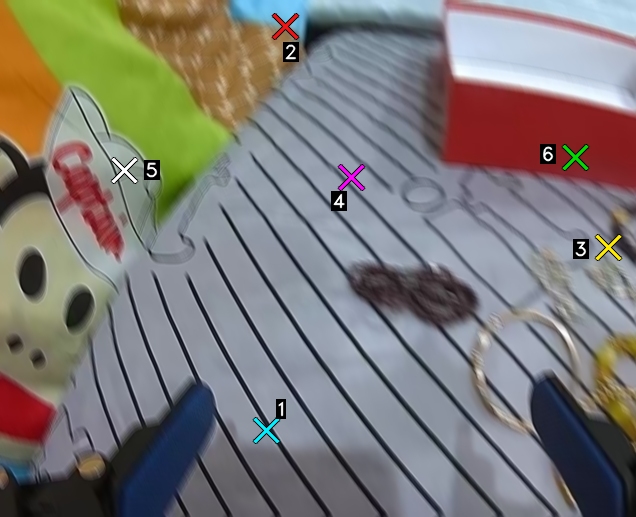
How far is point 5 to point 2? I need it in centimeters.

27 cm

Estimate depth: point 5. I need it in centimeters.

23 cm

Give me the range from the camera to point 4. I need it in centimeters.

25 cm

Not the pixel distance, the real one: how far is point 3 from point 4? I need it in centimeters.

17 cm

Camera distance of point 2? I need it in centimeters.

39 cm

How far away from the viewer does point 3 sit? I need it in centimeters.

19 cm

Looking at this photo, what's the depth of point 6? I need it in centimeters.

22 cm

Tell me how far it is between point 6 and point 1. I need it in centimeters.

25 cm

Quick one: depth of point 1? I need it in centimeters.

16 cm

